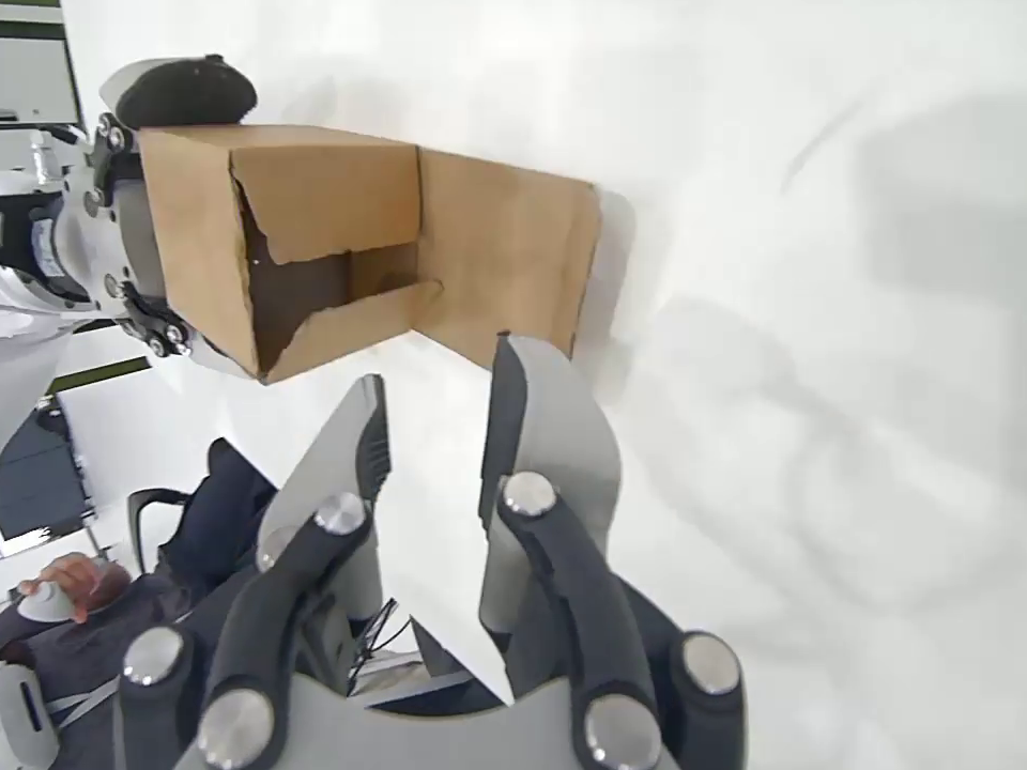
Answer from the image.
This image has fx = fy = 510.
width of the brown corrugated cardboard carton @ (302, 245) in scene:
0.081 m
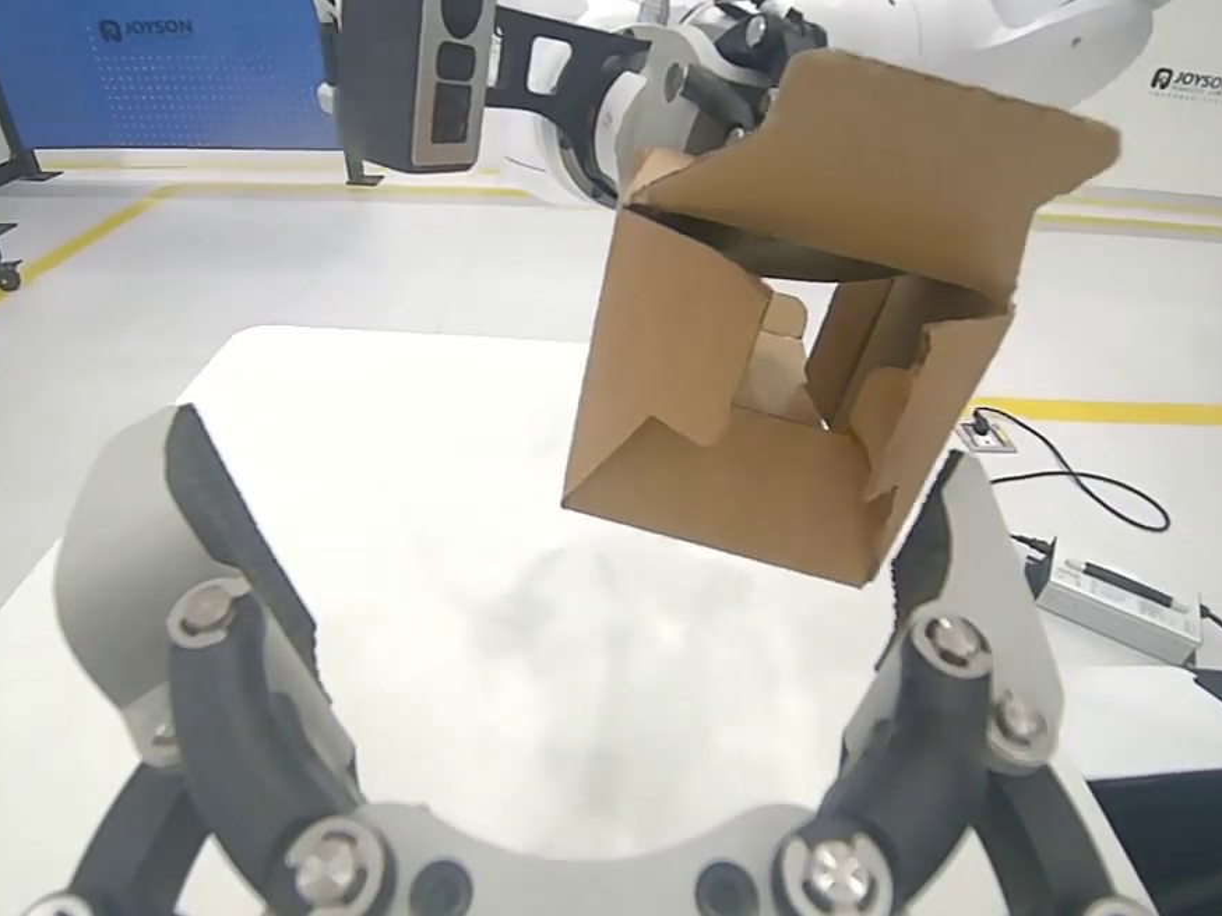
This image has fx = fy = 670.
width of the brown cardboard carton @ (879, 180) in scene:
0.078 m
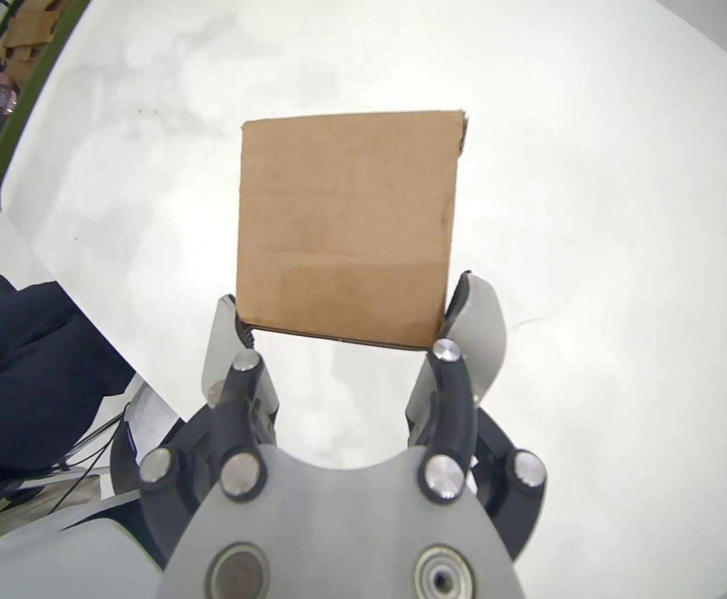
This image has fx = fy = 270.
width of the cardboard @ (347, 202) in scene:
0.074 m
